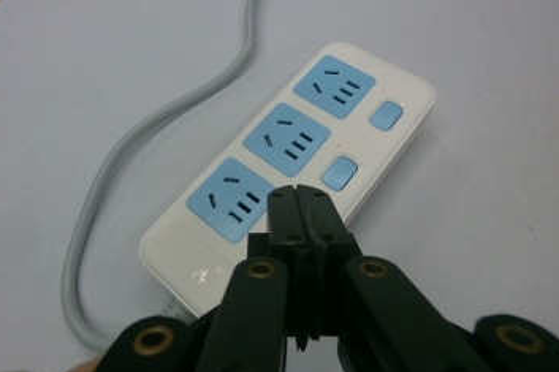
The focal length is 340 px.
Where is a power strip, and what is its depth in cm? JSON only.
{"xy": [407, 87], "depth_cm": 18.3}
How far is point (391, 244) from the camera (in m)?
0.179
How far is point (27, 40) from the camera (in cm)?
27.2
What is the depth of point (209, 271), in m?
0.153
